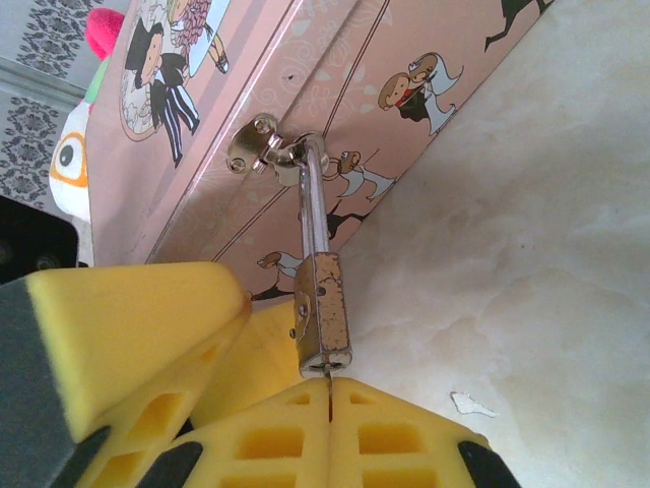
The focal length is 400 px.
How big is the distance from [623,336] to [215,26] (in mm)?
162

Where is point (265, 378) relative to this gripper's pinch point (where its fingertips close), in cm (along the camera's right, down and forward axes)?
(-2.0, 0.8, 3.8)

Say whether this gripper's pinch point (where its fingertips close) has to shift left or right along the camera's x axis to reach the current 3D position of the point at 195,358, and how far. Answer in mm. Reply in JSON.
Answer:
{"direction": "left", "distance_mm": 26}

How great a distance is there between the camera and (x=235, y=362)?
0.437 ft

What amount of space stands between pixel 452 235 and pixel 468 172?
0.99 inches

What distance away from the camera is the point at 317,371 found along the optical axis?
3.51 inches

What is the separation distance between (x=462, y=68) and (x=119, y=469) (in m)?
0.156

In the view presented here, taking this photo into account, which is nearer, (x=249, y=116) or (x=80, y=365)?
(x=80, y=365)

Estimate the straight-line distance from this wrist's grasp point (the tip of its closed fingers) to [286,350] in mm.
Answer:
43

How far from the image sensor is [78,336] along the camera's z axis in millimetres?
65

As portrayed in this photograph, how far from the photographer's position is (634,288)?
0.112 meters

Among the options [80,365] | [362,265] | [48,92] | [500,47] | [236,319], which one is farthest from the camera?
[48,92]

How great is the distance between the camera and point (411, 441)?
2.78 inches

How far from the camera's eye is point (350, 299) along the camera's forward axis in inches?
7.46

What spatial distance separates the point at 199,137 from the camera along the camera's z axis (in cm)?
13.9

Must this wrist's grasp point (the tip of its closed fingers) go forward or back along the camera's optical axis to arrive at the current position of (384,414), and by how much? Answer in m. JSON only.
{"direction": "back", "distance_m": 0.021}

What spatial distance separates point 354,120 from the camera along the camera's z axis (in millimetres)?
141

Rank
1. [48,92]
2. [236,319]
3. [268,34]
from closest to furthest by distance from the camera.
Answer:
[236,319], [268,34], [48,92]

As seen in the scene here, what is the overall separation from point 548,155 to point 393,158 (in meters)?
0.057

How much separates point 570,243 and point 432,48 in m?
0.078

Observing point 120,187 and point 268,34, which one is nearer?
point 268,34

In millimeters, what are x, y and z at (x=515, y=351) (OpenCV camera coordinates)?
(64, 34, 133)

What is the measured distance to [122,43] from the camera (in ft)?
0.759

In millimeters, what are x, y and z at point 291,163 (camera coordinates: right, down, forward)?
(-11, -29, 135)

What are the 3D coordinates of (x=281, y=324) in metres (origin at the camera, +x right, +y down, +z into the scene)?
(-0.015, 0.026, 0.136)

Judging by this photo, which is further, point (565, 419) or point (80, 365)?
point (565, 419)
